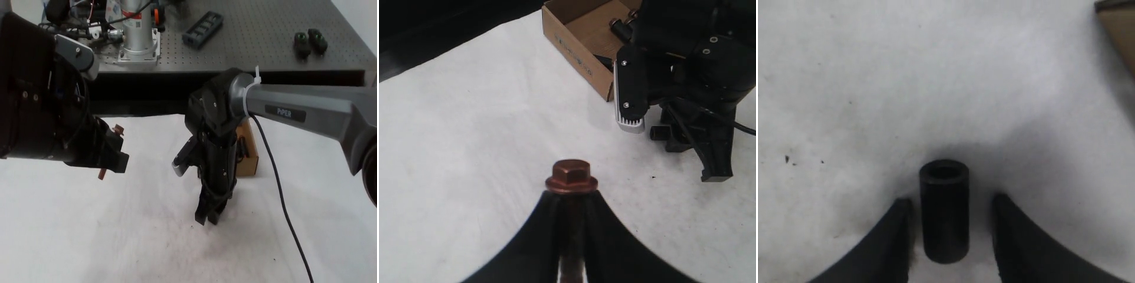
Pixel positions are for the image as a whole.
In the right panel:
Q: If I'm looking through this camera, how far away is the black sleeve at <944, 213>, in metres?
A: 0.097 m
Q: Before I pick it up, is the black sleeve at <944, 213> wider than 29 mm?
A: No
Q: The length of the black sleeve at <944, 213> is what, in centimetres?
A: 3.8 cm
